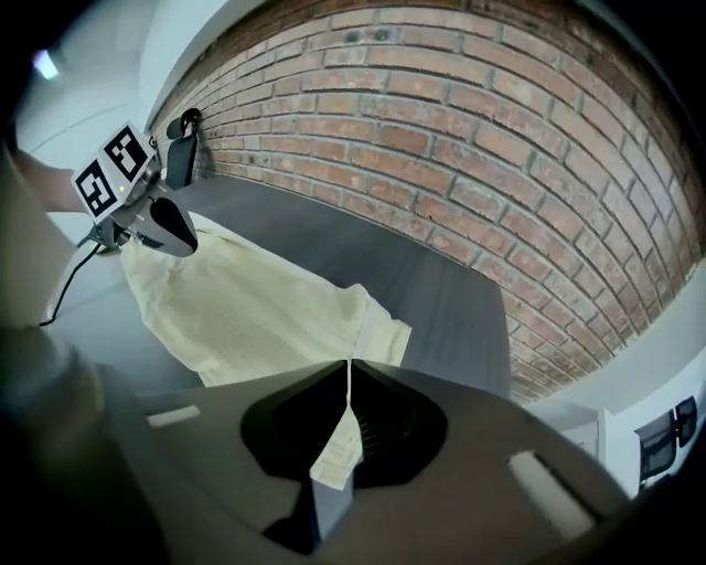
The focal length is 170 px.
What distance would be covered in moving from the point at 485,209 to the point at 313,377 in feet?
1.321

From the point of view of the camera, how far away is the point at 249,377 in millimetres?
142

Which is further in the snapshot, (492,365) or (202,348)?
(492,365)

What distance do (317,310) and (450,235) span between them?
1.086 ft

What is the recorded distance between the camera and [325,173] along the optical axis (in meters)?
0.408

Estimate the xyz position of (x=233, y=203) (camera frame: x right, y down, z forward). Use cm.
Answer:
(-34.1, -21.8, 40.4)

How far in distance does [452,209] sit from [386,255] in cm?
17.9

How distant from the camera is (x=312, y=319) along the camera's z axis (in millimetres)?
200

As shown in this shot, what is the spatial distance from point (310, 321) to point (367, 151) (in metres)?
0.376

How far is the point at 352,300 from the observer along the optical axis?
0.227m

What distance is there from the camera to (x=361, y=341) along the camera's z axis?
18.7 cm

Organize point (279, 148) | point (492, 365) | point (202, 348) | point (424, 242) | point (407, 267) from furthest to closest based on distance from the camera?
1. point (279, 148)
2. point (424, 242)
3. point (407, 267)
4. point (492, 365)
5. point (202, 348)

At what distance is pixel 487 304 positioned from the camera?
0.276m

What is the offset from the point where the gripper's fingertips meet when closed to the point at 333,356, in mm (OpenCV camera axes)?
(-11, 32, 65)

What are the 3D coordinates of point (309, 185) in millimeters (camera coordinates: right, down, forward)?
(-123, -277, 456)

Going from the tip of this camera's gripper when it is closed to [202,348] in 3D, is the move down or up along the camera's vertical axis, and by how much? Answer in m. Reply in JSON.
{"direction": "down", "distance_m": 0.028}

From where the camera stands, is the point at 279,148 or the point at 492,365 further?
the point at 279,148

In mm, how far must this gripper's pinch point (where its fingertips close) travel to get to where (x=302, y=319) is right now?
106

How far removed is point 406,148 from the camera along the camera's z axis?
285 mm

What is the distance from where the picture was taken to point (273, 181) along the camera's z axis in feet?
1.683

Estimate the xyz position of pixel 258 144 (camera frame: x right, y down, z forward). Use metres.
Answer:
(-0.323, -0.473, 0.449)

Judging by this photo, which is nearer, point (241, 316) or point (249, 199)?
point (241, 316)

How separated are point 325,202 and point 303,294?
13.35 inches

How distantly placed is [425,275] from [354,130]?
358mm

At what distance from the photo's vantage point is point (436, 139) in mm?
248

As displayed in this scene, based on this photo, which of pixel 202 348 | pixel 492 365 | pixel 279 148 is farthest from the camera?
pixel 279 148

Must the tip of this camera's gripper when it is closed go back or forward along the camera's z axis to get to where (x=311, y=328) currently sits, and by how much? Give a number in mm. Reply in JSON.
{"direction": "forward", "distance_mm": 86}
